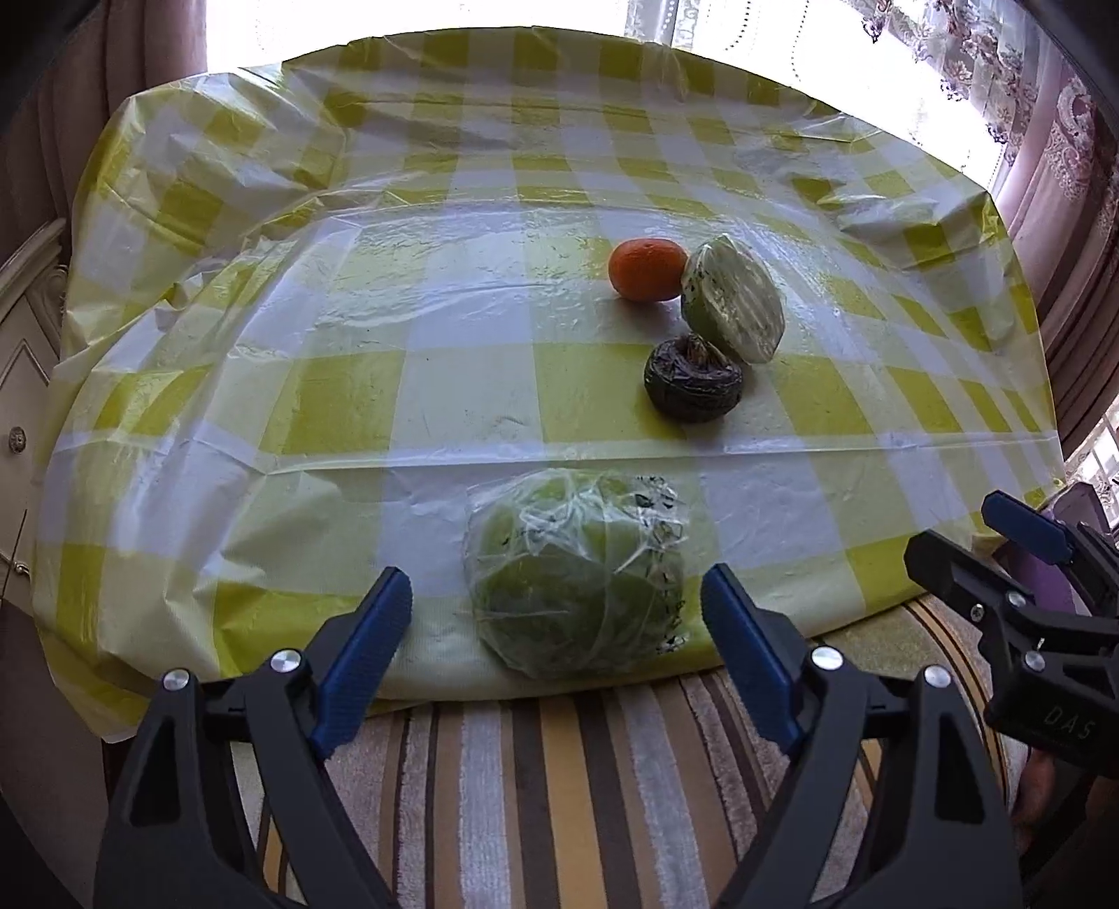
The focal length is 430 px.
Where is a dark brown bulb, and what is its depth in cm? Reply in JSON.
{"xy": [693, 385], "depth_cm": 15.7}
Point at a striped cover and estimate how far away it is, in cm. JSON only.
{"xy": [560, 770], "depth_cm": 9.4}
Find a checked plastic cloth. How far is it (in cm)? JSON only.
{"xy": [420, 392], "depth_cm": 16.8}
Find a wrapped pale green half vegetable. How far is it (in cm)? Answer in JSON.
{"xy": [735, 308], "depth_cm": 17.1}
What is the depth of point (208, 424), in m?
0.127
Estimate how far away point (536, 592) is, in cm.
9.7
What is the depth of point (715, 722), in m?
0.102
